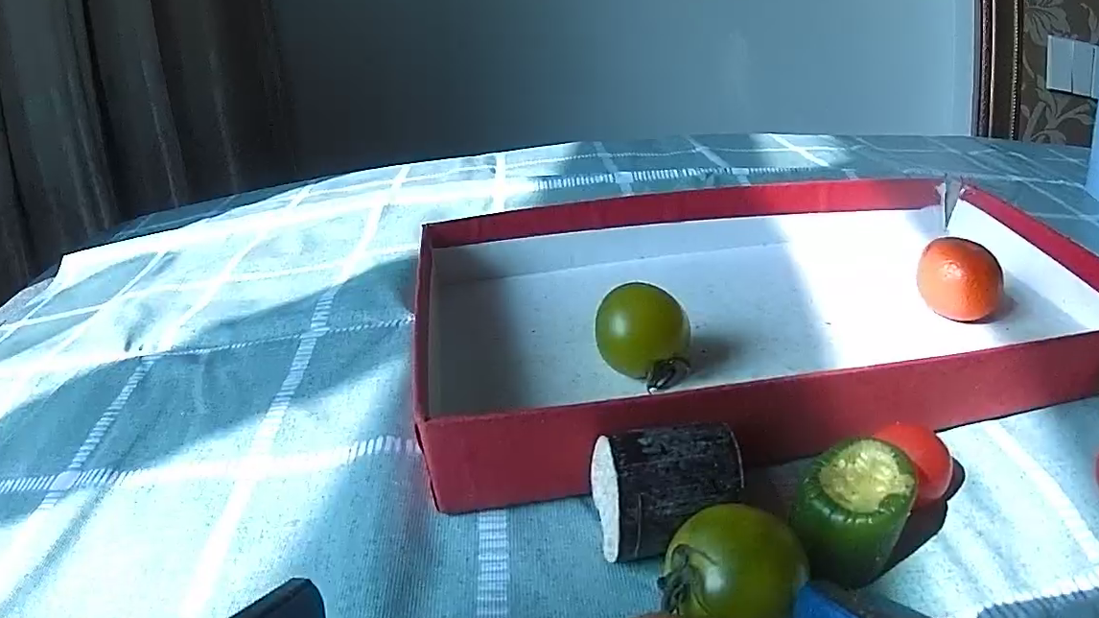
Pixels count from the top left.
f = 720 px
If the photo were rotated 180 degrees, which side would the orange located at (961, 273) end up on, left or right? -> left
A tray lid slides in from the camera's right side. Which is hidden last: the green tomato located at (641, 324) or the orange located at (961, 273)? -> the green tomato
